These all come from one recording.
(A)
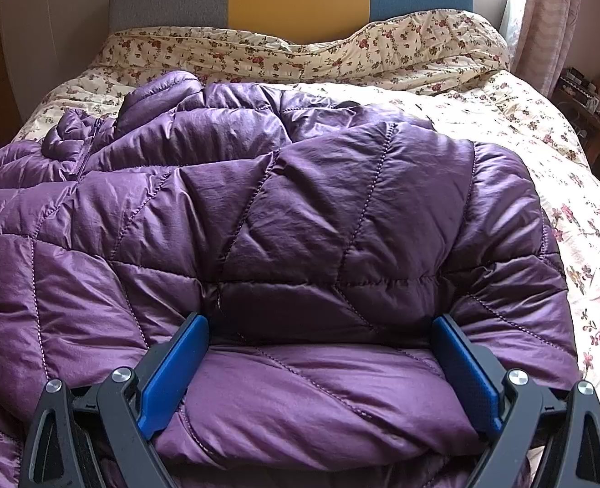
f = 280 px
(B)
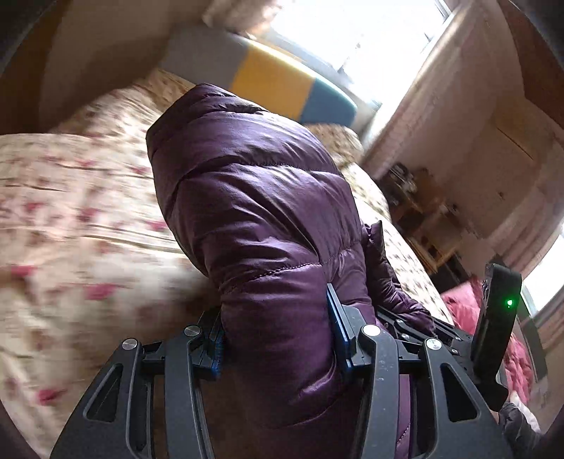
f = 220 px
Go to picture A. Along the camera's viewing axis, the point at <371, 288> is 4 inches out.
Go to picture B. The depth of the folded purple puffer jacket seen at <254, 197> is 4 inches.
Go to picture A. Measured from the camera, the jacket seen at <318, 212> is 4 inches away.
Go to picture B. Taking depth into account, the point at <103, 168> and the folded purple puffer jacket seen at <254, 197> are 12 inches apart.
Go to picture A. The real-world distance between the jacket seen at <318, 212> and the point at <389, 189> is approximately 1 inch.
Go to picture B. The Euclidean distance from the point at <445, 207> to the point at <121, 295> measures 94 inches.
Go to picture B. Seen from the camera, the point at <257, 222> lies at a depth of 4 inches.
